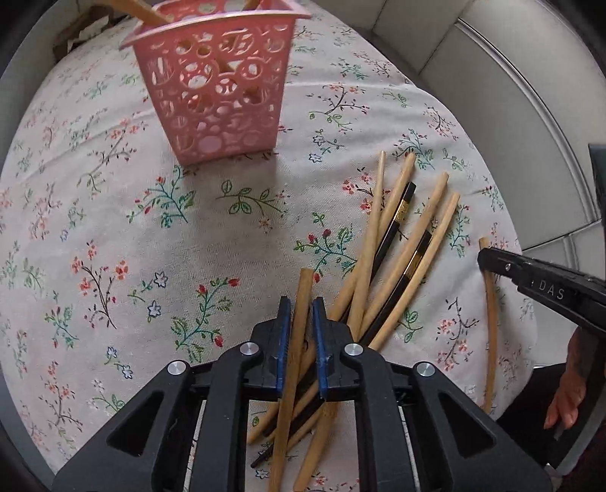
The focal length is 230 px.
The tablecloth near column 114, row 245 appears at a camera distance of 0.113 metres.
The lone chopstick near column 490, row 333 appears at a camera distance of 0.142 metres.
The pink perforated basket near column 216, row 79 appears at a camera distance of 0.080 metres.
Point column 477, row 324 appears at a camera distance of 0.143 metres.
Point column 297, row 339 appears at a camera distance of 0.118 metres.
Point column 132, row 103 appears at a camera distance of 0.139 metres.
